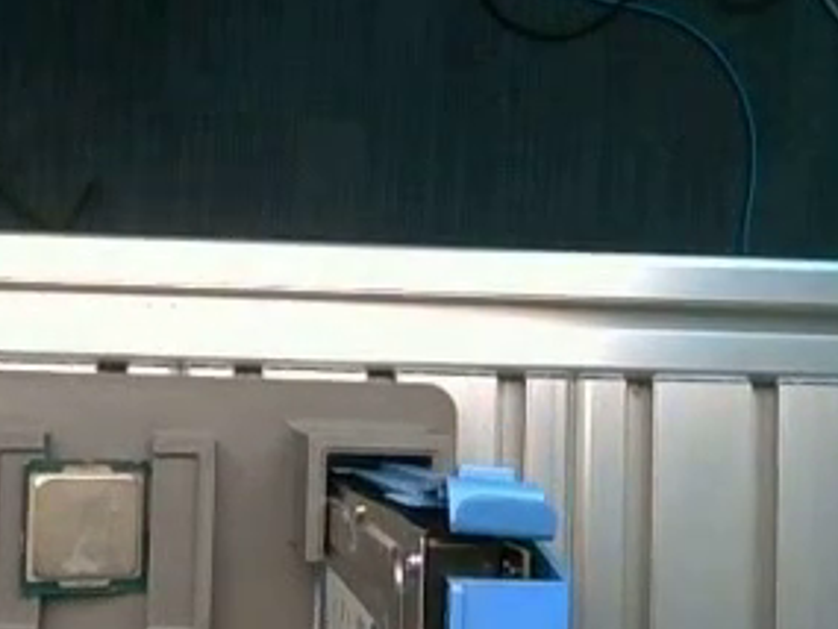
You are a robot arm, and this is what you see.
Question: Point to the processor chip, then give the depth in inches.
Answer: [80, 527], 12.7 inches

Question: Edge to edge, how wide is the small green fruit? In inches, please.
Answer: There isn't a small green fruit in this view.

